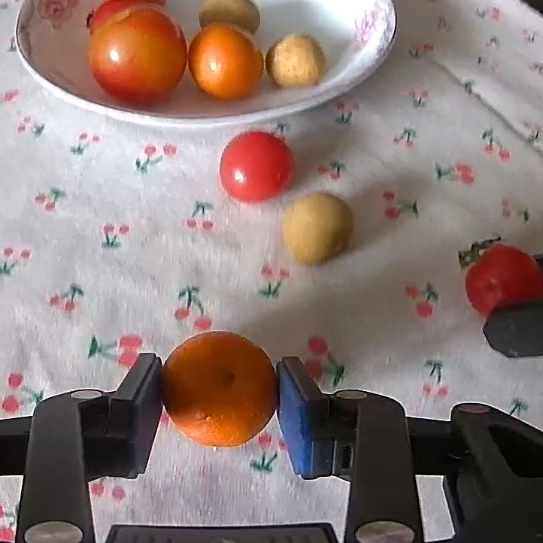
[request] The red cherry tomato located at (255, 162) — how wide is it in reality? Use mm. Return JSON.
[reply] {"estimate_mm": 27}
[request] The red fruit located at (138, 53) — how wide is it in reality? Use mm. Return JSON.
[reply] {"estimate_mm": 39}
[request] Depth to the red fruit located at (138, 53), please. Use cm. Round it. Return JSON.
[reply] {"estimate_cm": 21}
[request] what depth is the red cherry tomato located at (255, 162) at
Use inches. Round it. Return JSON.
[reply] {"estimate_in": 8}
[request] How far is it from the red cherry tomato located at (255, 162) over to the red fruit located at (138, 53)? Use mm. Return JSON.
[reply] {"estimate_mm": 64}
